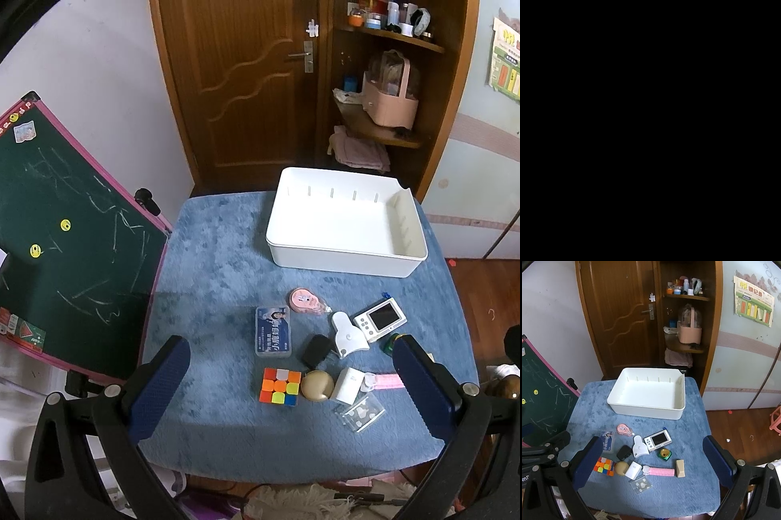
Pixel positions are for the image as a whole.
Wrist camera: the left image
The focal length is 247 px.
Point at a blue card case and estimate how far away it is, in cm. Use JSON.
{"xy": [274, 331], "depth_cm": 38.8}
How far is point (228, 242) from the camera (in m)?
0.530
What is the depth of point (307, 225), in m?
0.551
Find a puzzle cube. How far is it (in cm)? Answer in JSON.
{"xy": [282, 387], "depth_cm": 32.2}
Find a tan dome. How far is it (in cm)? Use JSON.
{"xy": [318, 385], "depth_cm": 35.0}
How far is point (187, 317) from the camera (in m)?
0.437
